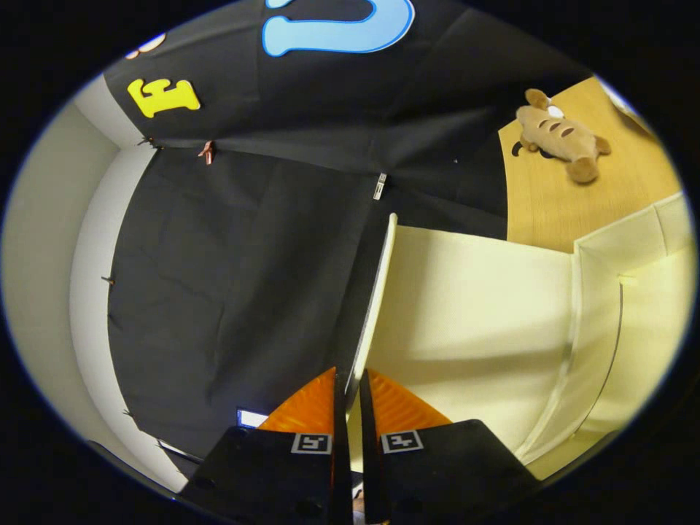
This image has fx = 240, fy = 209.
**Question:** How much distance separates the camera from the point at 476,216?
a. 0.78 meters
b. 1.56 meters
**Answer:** a. 0.78 meters

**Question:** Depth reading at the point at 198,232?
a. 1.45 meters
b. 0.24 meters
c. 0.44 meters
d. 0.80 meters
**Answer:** d. 0.80 meters

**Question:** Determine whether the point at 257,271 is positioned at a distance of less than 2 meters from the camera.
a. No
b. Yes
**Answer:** b. Yes

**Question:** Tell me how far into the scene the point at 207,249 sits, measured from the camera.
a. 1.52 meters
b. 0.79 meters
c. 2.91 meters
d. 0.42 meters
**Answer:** b. 0.79 meters

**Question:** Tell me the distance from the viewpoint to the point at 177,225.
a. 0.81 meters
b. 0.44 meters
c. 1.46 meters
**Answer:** a. 0.81 meters

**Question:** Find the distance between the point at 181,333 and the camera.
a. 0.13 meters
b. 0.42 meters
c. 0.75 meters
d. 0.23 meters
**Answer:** c. 0.75 meters

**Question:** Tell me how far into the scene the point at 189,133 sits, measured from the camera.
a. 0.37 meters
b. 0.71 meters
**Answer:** b. 0.71 meters

